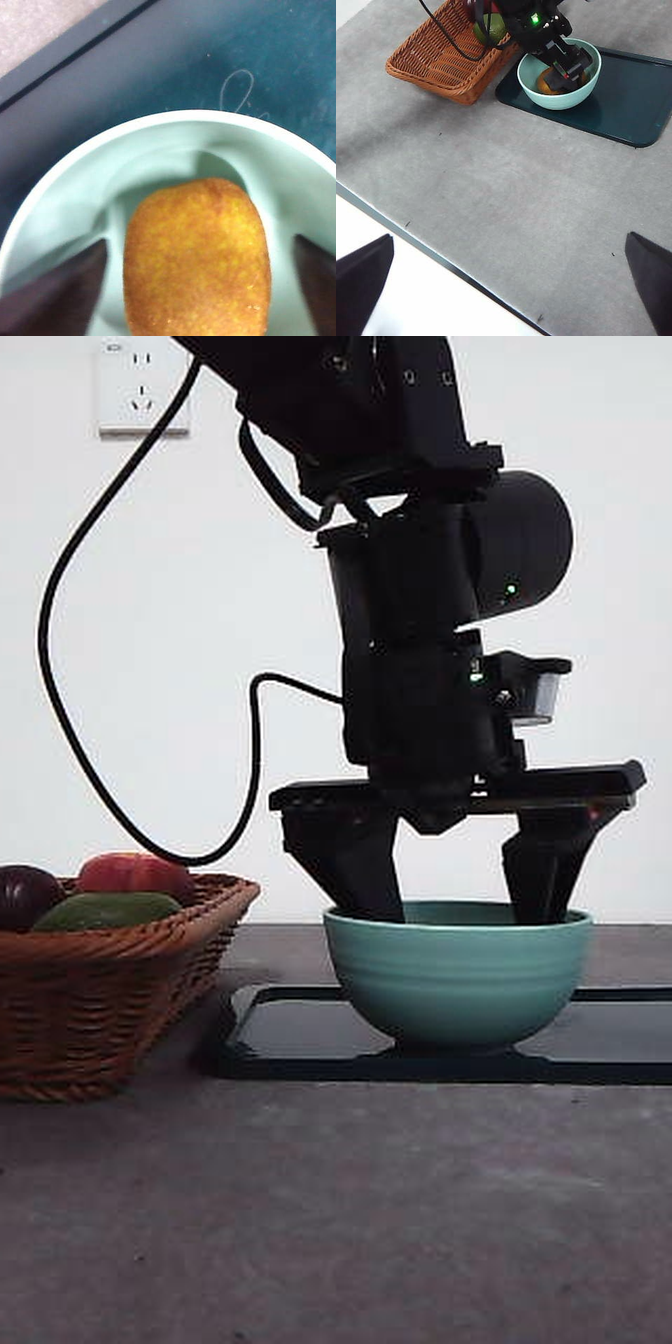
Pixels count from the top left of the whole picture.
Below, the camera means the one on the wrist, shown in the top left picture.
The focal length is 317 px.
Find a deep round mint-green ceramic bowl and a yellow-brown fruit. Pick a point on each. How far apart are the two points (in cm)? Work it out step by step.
Deep round mint-green ceramic bowl: pixel (326, 203), depth ≈ 10.9 cm
Yellow-brown fruit: pixel (197, 258), depth ≈ 10.6 cm
Difference across the image ≈ 4.8 cm
Depth difference = 10.9 − 10.6 = 0.3 cm
Distance = √(difference across the image² + depth difference²) = √(4.8² + 0.3²) = 4.8 cm
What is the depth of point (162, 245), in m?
0.108
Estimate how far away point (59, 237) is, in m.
0.113
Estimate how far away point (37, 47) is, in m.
0.148
